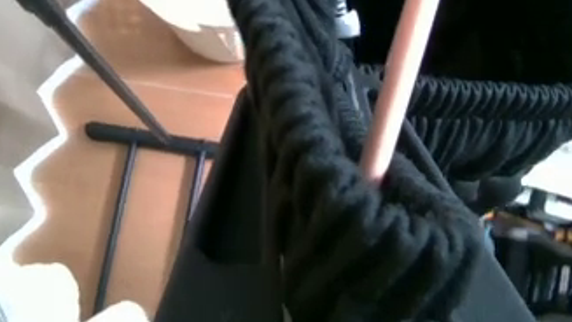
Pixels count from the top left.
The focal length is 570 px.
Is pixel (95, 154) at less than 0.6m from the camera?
No
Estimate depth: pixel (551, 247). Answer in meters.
Approximately 1.066m.
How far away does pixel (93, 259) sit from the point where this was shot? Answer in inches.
Estimated at 51.3in.
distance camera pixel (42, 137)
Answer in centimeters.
Approximately 131.4cm.
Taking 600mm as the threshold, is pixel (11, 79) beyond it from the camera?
Yes
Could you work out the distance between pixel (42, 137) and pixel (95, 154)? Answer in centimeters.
Somewhere around 12.7cm.
